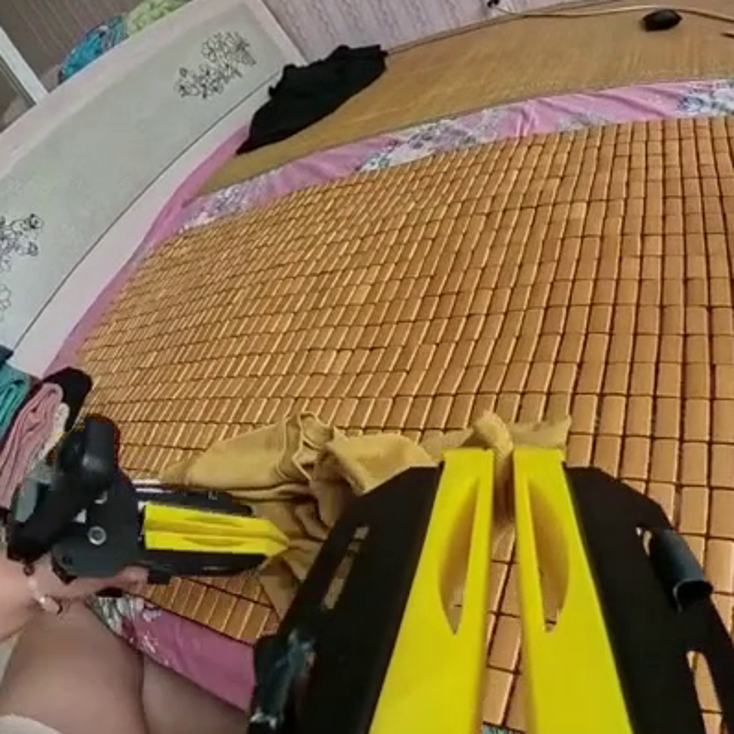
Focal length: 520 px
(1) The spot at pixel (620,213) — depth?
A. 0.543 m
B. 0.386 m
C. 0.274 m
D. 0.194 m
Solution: A
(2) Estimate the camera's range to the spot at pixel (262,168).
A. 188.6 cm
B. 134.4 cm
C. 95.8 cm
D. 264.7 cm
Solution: B
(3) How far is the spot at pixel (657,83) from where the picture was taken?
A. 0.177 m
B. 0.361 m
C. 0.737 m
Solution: C
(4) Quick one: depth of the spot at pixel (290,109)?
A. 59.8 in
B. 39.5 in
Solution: A
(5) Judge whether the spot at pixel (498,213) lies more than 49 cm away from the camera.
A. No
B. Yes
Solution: B
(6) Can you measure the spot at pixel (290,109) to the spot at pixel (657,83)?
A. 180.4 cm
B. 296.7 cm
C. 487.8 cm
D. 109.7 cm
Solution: D
